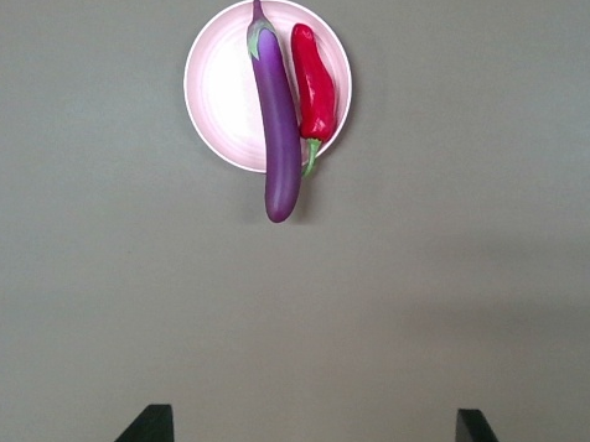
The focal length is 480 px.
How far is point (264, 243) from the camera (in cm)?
61.8
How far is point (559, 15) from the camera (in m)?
0.561
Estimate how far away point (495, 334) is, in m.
0.626
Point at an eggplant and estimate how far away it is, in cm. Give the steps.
Pixel: (277, 107)
Edges: (265, 18), (287, 216)
Size in pixels = sqrt((287 - 265)^2 + (216 - 18)^2) = 199 px
Physical size ≈ 22.4 cm
Distance from the camera = focal length * physical size / size in pixels = 480 * 22.4 / 199 = 54.0 cm
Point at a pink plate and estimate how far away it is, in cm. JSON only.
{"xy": [222, 100], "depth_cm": 58.7}
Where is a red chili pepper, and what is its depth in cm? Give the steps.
Pixel: (315, 83)
Edges: (300, 99), (335, 96)
Size in pixels = sqrt((335 - 300)^2 + (99 - 96)^2) = 35 px
Physical size ≈ 4.0 cm
Distance from the camera = focal length * physical size / size in pixels = 480 * 4.0 / 35 = 54.9 cm
